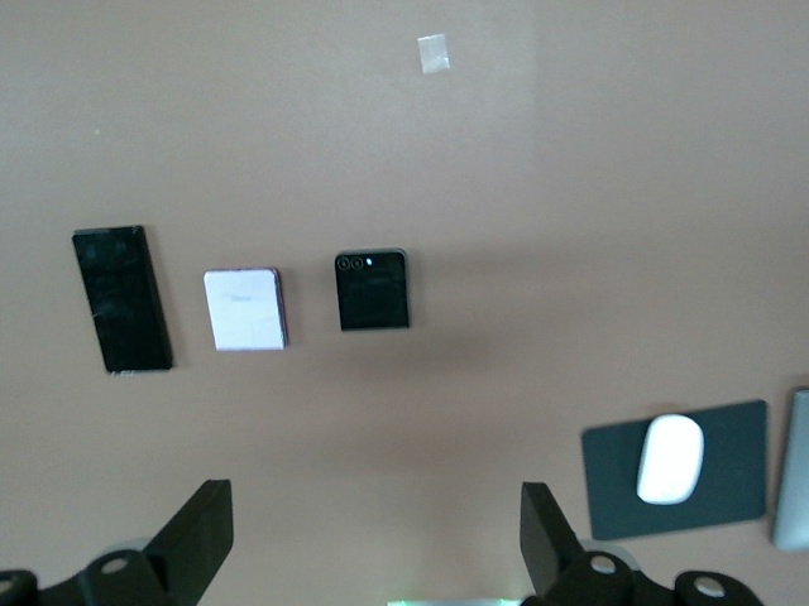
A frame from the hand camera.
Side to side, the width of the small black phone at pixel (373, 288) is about 2.8 inches.
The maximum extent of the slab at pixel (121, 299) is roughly 6.2 inches.
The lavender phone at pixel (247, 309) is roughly 3.1 inches across.
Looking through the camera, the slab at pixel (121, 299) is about 20.1 inches away.
